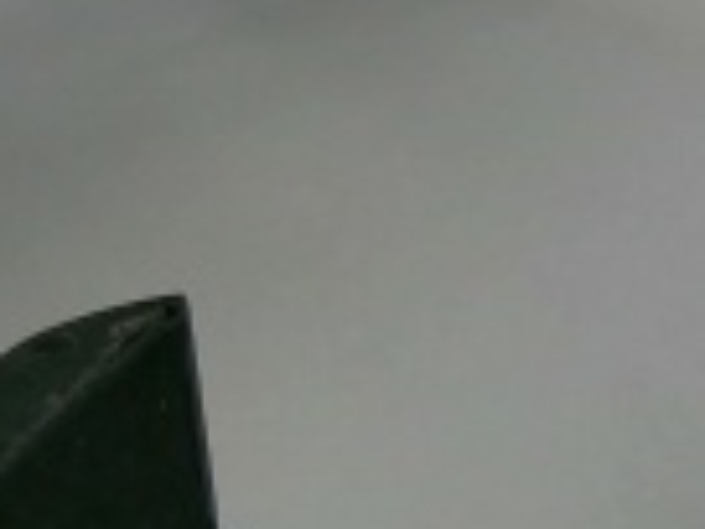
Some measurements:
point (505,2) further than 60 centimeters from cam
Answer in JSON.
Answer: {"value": false}
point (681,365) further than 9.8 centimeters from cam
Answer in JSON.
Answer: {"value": true}
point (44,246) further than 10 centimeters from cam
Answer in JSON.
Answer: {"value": true}
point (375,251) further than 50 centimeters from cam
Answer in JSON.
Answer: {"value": false}
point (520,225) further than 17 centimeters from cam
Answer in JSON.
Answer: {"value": true}
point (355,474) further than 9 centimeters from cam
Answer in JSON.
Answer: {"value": true}
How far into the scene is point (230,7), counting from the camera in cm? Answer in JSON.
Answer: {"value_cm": 35.8}
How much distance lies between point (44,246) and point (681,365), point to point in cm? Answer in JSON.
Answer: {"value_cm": 16.2}
